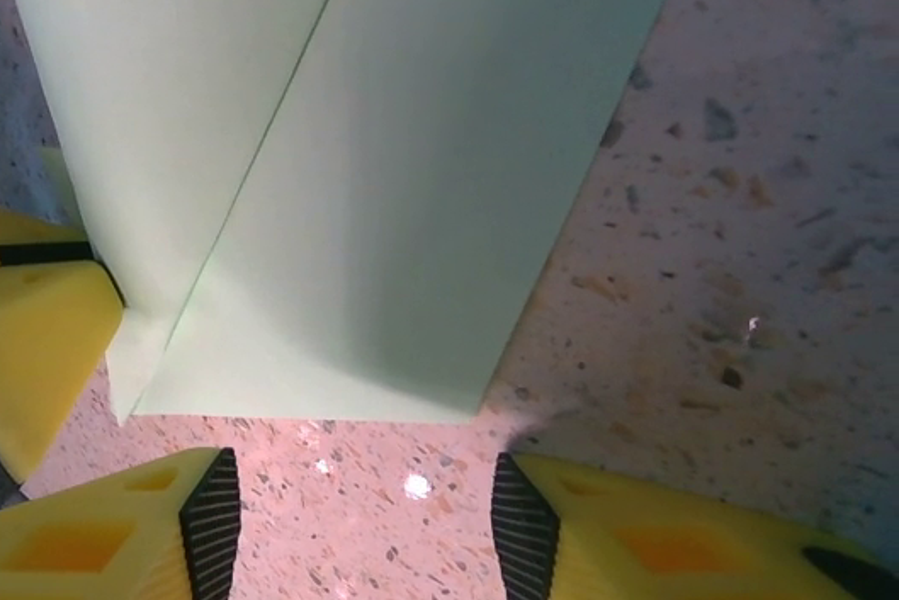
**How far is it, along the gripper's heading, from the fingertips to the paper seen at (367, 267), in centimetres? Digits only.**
1.4

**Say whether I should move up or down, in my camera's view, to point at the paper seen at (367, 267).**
up

